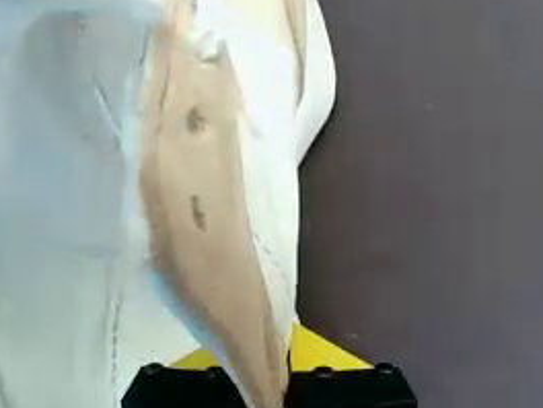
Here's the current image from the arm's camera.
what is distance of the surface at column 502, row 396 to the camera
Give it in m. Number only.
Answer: 0.155
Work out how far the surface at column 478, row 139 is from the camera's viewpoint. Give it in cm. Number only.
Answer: 15.4
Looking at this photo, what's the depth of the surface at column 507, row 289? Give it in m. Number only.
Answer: 0.154
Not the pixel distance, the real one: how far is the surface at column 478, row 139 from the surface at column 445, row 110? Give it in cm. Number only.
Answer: 1.7
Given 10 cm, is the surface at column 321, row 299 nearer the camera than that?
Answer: No.
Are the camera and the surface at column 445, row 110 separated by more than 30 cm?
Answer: No.
